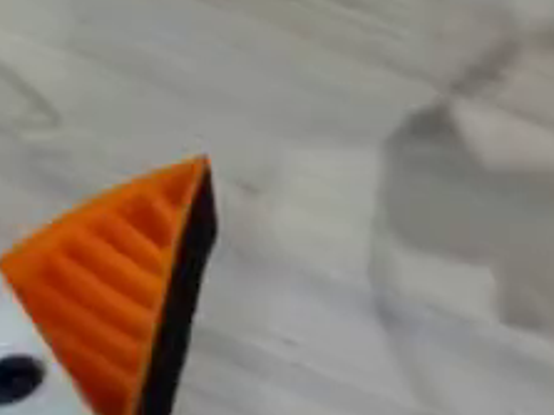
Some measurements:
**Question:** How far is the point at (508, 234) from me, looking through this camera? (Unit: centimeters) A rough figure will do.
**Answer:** 40

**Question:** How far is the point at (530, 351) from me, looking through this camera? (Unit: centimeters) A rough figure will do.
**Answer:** 41

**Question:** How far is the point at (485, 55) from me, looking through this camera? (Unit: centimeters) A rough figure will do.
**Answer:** 39

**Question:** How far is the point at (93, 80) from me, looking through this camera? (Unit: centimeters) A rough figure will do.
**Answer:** 45

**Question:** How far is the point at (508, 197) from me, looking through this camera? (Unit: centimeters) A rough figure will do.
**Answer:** 40

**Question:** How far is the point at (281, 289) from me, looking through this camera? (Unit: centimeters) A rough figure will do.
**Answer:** 44

